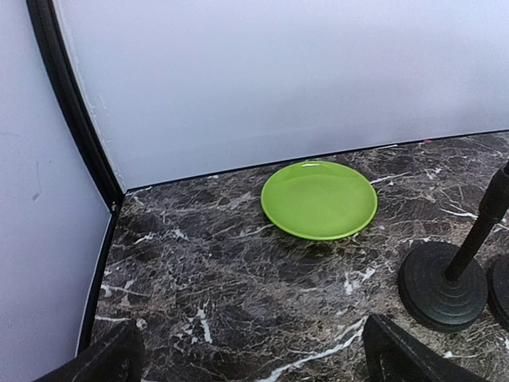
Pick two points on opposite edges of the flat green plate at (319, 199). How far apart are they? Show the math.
True size ≈ 15.2 cm
Edges: (260, 200), (378, 200)
Apparent size = 378 - 260 = 118 px
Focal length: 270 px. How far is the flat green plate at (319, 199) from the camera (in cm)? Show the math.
Depth = focal length · true size / apparent size = 270 · 15.2 / 118 = 34.8 cm
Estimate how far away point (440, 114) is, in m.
0.452
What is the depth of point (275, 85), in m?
0.393
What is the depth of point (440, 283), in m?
0.215
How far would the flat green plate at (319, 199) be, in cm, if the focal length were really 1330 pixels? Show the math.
Depth = focal length · true size / apparent size = 1330 · 15.2 / 118 = 171.3 cm
